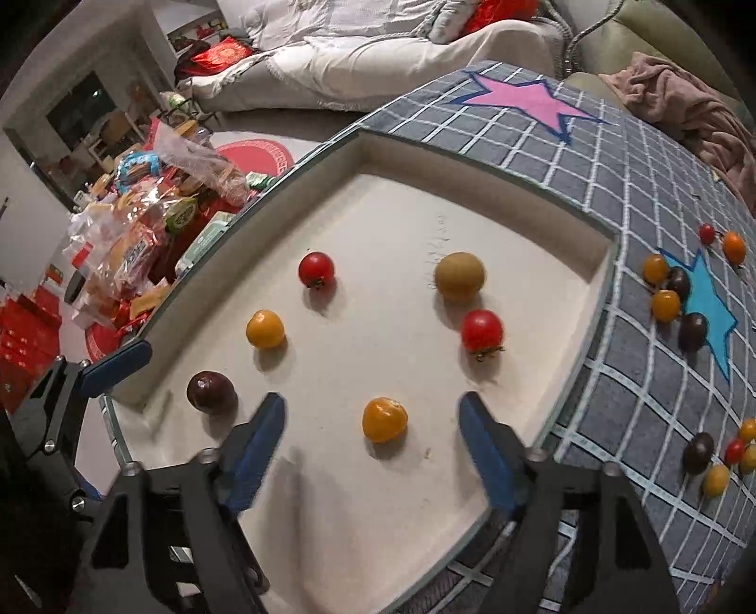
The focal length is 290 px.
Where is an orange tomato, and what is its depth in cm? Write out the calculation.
Position in the image: (385, 418)
Opposite edges: (367, 404), (398, 435)
Apparent size = sqrt((398 - 367)^2 + (435 - 404)^2) = 44 px
True size: about 1.9 cm
Distance from the camera = focal length * true size / apparent size = 290 * 1.9 / 44 = 12.5 cm
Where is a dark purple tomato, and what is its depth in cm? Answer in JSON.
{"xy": [212, 391], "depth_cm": 13.6}
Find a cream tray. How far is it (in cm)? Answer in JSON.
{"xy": [471, 207], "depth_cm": 18.1}
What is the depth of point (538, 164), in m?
0.20
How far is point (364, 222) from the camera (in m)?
0.19
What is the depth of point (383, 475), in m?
0.12
